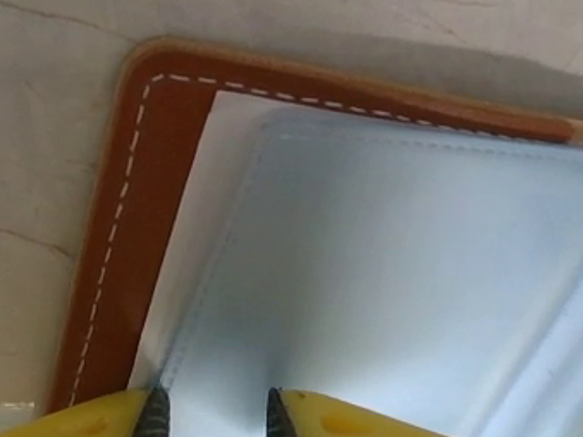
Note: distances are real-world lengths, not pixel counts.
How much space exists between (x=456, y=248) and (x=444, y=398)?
0.033 metres

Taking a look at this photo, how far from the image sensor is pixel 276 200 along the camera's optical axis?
84 millimetres

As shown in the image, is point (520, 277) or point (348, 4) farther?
point (520, 277)

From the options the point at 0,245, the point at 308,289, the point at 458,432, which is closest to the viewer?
the point at 0,245

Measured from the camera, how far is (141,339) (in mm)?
87

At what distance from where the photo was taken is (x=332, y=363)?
0.104 meters

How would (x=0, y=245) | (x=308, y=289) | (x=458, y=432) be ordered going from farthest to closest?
(x=458, y=432), (x=308, y=289), (x=0, y=245)

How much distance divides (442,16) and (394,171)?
2.0cm

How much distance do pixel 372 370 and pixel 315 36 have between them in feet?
0.183

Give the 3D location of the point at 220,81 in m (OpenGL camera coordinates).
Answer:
(-0.008, 0.015, -0.072)

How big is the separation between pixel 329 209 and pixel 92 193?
0.030 meters

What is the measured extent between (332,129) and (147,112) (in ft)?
0.075

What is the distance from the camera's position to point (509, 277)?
0.359 ft

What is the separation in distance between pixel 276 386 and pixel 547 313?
0.158 ft

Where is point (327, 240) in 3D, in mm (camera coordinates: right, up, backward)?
(5, -3, -90)

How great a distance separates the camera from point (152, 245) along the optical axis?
3.17 inches

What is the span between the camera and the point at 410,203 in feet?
0.303

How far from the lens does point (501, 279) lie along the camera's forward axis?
109 mm

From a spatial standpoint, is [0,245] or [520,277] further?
[520,277]

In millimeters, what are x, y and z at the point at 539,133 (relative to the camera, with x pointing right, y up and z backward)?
(33, 12, -95)

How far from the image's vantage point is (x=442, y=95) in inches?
3.44

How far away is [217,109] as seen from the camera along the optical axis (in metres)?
0.074

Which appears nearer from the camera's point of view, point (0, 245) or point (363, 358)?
point (0, 245)
